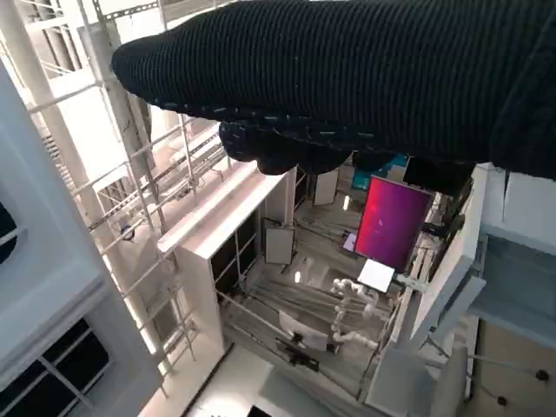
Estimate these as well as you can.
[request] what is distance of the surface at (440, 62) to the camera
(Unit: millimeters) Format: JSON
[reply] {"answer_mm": 56}
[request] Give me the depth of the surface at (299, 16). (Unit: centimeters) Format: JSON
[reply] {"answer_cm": 6.5}
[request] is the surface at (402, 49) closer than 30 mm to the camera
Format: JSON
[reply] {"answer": false}
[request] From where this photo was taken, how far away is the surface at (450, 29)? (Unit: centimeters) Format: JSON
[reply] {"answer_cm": 5.5}
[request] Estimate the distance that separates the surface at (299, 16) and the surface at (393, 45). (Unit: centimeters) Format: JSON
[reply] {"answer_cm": 1.9}
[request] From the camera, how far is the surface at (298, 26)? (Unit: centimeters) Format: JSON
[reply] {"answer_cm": 6.4}
